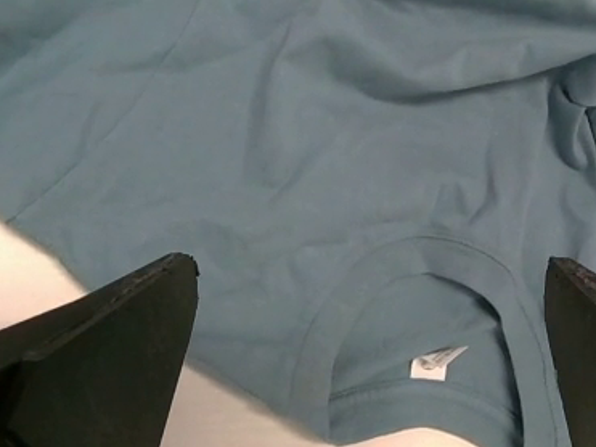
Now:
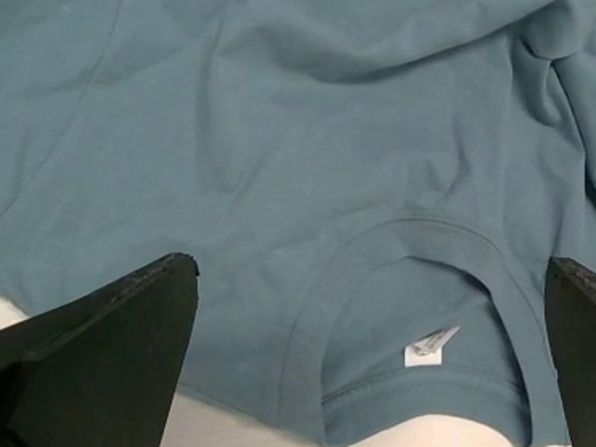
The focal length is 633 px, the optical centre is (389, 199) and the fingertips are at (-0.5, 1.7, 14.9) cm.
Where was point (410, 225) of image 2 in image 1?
[433, 244]
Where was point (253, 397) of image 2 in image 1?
[267, 384]
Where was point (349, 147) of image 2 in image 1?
[388, 161]
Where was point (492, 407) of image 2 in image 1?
[487, 430]
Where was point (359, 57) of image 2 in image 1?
[408, 79]
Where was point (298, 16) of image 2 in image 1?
[358, 34]
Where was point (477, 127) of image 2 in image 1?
[508, 161]
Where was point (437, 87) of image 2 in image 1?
[476, 118]
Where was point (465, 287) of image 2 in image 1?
[477, 309]
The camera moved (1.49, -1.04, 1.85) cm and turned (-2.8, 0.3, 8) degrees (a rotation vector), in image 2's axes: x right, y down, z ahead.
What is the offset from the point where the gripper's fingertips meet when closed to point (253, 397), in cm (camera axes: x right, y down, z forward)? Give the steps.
In image 1: (267, 384)
Lens distortion: small
With the camera's turn undone = (267, 384) rotated by (2.8, -0.3, -8) degrees = (290, 366)
Parallax in x = 290 - 253 = 37 px
Pixels from centre = 290 - 389 = -99 px
Depth = (focal length * move right - pixels from centre * move ahead) / parallax = (633 * 1.49 - (-99) * 1.85) / 37 = (943.17 - (-183.15)) / 37 = 1126.32 / 37 = 30.4 cm
Right of the camera = (x - centre x) * depth / focal length = (253 - 389) * 30.4 / 633 = -6.5 cm
Down from the camera = (y - centre y) * depth / focal length = (397 - 199) * 30.4 / 633 = 9.5 cm
Offset = (right, down, depth) - fingertips = (-6.5, 9.5, 30.4) - (-0.5, 1.7, 14.9) = (-6.0, 7.8, 15.5) cm
Between the fingers? no
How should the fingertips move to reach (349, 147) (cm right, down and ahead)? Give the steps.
In image 1: (388, 161)
Lens distortion: small
With the camera's turn undone = (388, 161) rotated by (2.8, -0.3, -8) degrees = (377, 131)
Parallax in x = 377 - 349 = 28 px
Pixels from centre = 377 - 389 = -12 px
Depth = (focal length * move right - pixels from centre * move ahead) / parallax = (633 * 1.49 - (-12) * 1.85) / 28 = (943.17 - (-22.2)) / 28 = 965.37 / 28 = 34.5 cm
Right of the camera = (x - centre x) * depth / focal length = (349 - 389) * 34.5 / 633 = -2.2 cm
Down from the camera = (y - centre y) * depth / focal length = (147 - 199) * 34.5 / 633 = -2.8 cm
Offset = (right, down, depth) - fingertips = (-2.2, -2.8, 34.5) - (-0.5, 1.7, 14.9) = (-1.7, -4.5, 19.6) cm
Between the fingers? no
